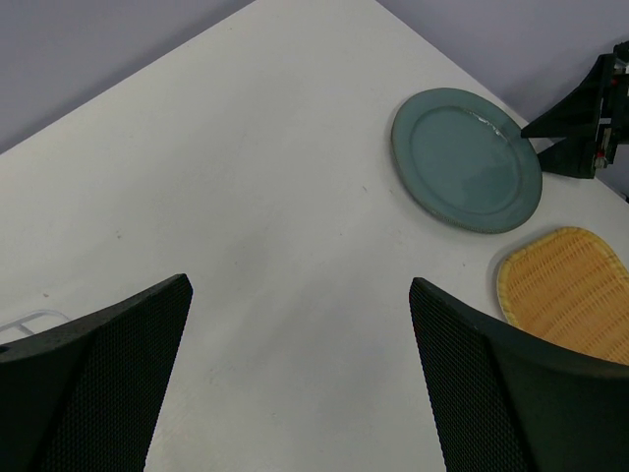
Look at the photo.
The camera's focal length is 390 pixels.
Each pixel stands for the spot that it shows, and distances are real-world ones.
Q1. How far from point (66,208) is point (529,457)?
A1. Around 0.43 metres.

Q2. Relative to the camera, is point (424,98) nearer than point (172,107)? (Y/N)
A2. N.

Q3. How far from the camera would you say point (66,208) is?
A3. Around 0.38 metres.

